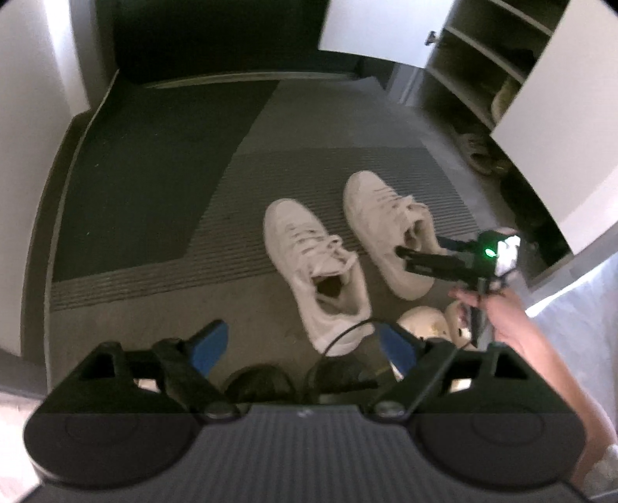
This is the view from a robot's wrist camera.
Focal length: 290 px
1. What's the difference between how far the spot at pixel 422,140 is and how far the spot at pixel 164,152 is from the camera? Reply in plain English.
Seen from the camera, the spot at pixel 422,140 lies further off than the spot at pixel 164,152 by about 22.4 centimetres.
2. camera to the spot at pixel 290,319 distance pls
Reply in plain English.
Looking through the camera, the spot at pixel 290,319 is about 45.3 centimetres away.
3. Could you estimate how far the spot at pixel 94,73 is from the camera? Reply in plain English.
The depth of the spot at pixel 94,73 is 50.6 centimetres.
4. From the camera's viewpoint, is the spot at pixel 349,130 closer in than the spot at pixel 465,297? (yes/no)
No.
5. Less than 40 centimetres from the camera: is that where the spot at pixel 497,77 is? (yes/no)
No.
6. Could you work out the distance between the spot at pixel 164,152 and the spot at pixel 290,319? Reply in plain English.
From the spot at pixel 164,152 to the spot at pixel 290,319 it is 46.4 centimetres.
